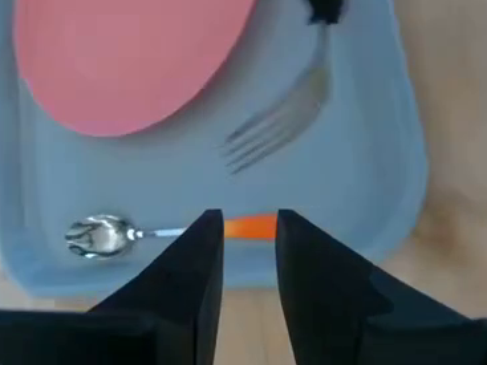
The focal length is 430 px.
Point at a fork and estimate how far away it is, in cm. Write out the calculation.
Location: (275, 126)
Edges: (232, 174), (328, 60)
Apparent span = sqrt((328 - 232)^2 + (174 - 60)^2) = 149 px
Physical span: about 9.8 cm
Distance from the camera = focal length * physical span / apparent span = 430 * 9.8 / 149 = 28.3 cm
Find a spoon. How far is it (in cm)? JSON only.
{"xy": [101, 235], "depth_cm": 34.2}
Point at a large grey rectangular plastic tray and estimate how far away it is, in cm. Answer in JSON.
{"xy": [151, 175], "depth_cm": 33.3}
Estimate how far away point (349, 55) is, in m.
0.266
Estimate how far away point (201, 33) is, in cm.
30.9
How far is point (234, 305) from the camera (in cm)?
29.0
